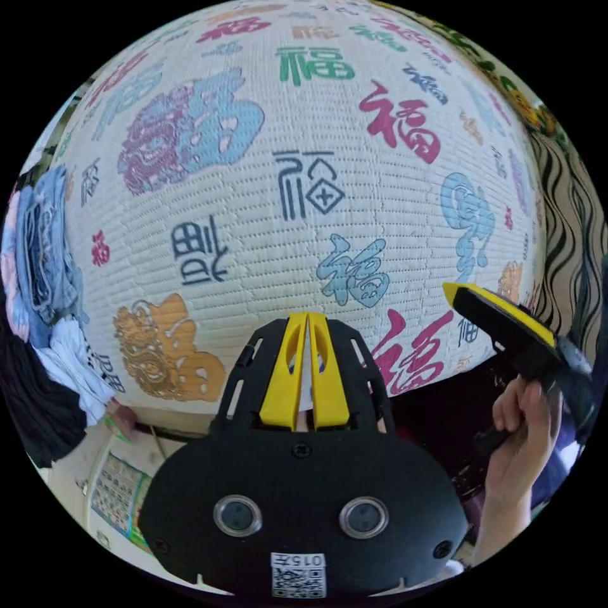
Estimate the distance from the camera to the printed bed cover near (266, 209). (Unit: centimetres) 16.3 centimetres
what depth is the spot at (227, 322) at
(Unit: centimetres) 20.8 centimetres
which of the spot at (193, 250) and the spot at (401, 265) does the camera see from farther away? The spot at (401, 265)
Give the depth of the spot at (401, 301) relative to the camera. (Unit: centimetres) 22.5 centimetres
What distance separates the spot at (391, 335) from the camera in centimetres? 24.4 centimetres
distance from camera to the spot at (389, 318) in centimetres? 23.3 centimetres
